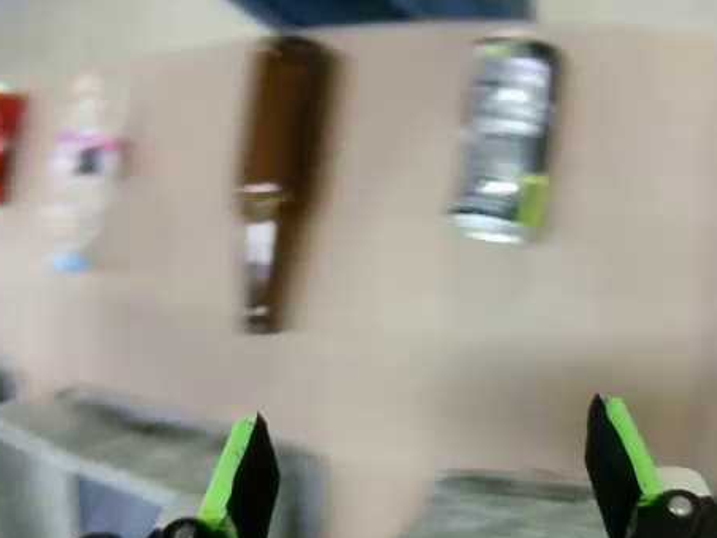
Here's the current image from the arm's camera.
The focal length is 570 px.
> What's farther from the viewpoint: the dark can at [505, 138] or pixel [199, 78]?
Pixel [199, 78]
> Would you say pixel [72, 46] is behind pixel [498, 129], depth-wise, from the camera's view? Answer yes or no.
Yes
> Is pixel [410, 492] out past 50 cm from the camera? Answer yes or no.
No
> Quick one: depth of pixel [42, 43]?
About 179.5 cm
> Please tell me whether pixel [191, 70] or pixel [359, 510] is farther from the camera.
Pixel [191, 70]
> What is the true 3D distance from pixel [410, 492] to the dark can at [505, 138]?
About 22.4 cm
